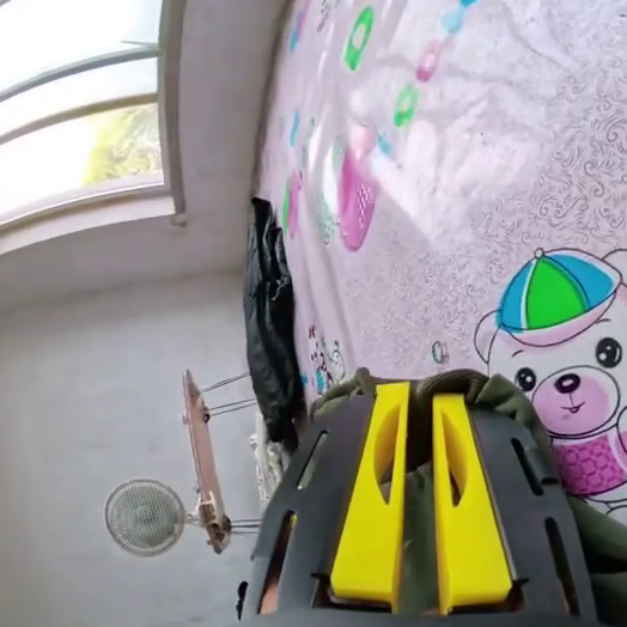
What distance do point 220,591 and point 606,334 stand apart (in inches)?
68.70

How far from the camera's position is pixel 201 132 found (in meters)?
1.342

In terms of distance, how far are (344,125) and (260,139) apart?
1129 millimetres

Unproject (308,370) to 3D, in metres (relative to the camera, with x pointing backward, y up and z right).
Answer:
(-0.634, -0.105, -0.012)

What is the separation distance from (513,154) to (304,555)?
17.6 centimetres

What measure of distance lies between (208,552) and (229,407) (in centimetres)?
69.3

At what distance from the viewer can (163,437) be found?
1.545 meters

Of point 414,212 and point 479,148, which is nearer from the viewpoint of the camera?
point 479,148

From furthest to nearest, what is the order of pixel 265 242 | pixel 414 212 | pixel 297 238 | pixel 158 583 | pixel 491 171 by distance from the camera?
1. pixel 158 583
2. pixel 265 242
3. pixel 297 238
4. pixel 414 212
5. pixel 491 171

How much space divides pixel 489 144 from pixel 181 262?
6.464 ft

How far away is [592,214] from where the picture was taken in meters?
0.094

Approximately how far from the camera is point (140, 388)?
1.656m

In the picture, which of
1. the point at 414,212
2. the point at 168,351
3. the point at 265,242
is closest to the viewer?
the point at 414,212

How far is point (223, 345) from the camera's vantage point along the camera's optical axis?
1851mm

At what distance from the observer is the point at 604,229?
0.293 ft

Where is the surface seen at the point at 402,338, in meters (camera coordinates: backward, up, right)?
(-0.249, -0.018, 0.067)

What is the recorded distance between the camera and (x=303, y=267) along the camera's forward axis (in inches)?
23.68

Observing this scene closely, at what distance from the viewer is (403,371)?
250 mm

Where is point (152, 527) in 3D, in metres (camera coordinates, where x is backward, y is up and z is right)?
(-0.699, -0.484, -0.439)

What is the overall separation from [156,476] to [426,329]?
5.463ft

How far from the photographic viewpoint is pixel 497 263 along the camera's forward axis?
0.485ft

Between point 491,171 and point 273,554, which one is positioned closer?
point 273,554
